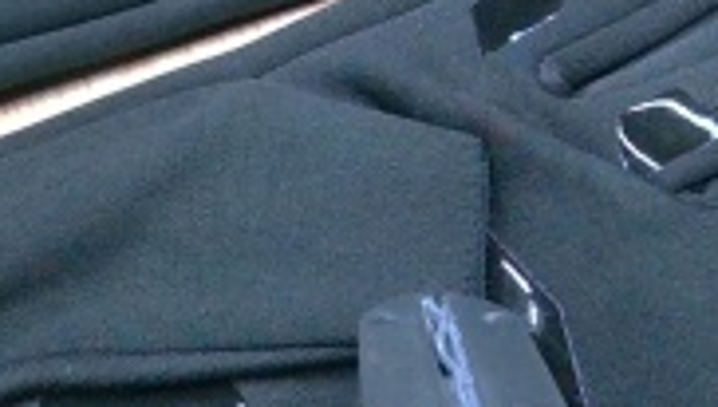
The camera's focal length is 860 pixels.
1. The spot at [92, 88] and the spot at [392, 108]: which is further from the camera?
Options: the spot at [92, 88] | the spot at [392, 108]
the spot at [92, 88]
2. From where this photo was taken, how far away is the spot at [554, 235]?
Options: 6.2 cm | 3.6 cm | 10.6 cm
10.6 cm
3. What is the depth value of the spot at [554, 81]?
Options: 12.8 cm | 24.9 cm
12.8 cm
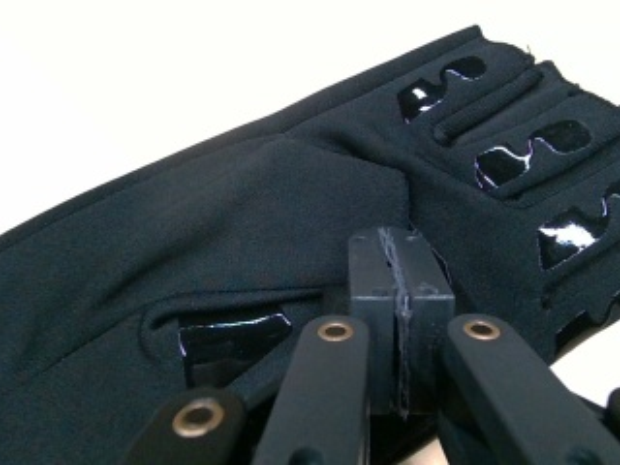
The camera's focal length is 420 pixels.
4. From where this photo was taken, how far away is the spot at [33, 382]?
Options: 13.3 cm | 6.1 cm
13.3 cm
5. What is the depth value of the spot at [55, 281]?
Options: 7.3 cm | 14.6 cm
14.6 cm
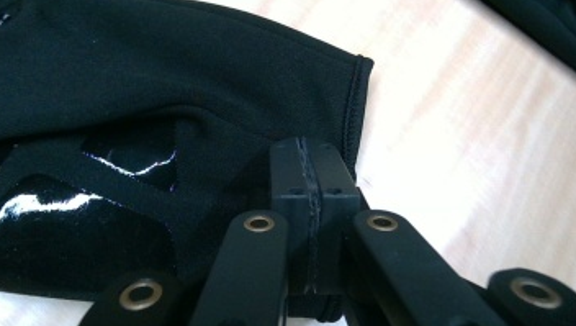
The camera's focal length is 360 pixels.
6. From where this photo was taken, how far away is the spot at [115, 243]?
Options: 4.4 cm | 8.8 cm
8.8 cm
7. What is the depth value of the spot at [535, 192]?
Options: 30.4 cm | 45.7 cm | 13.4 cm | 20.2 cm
13.4 cm
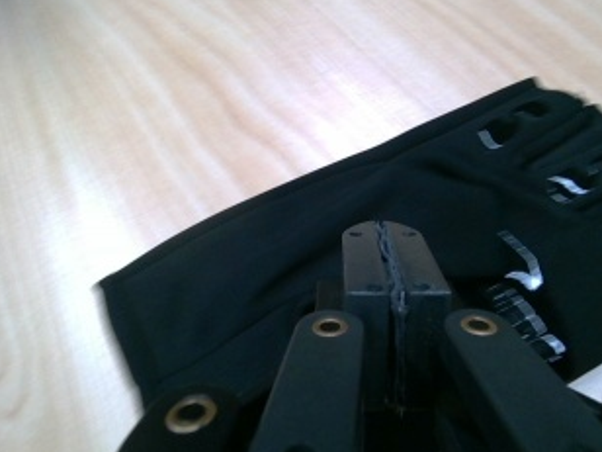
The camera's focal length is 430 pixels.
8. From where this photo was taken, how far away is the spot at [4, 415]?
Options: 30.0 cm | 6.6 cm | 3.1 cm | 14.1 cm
14.1 cm
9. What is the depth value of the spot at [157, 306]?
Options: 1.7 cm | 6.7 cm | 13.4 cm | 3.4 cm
13.4 cm
